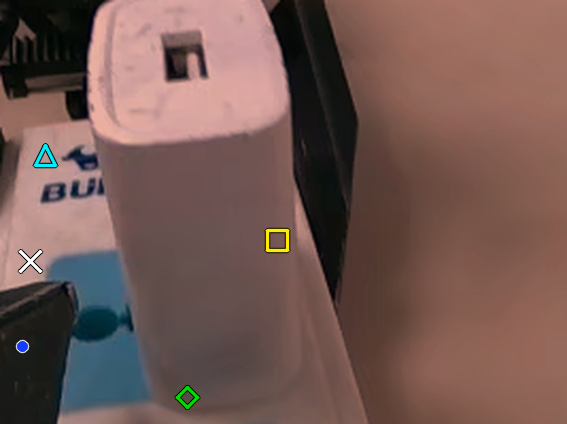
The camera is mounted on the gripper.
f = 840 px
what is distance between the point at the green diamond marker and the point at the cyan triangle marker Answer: 2.8 in
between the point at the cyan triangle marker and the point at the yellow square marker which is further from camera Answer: the point at the cyan triangle marker
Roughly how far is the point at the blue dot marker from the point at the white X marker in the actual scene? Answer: 2.4 in
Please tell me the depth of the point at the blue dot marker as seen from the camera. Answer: 3.3 in
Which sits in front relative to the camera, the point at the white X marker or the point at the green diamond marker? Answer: the point at the green diamond marker
